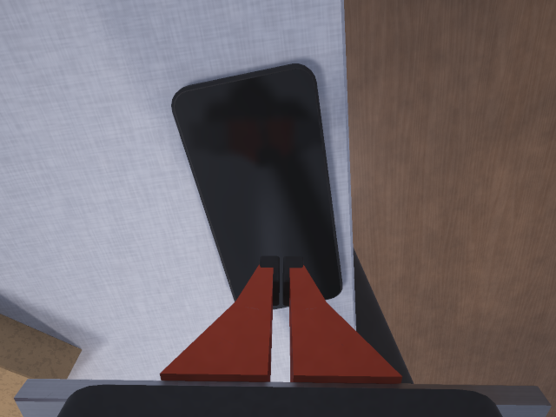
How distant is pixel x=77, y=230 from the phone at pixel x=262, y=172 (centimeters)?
About 12.1 cm, straight-line.
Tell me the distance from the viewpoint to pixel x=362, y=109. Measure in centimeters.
I'd estimate 94.7 cm.
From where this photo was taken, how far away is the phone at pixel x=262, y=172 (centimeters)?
I'd estimate 19.7 cm.
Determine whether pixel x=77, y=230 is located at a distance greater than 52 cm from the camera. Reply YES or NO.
NO
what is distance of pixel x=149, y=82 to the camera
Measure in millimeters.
Estimated at 179 mm.
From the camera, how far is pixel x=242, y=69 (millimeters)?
It's 179 mm away.
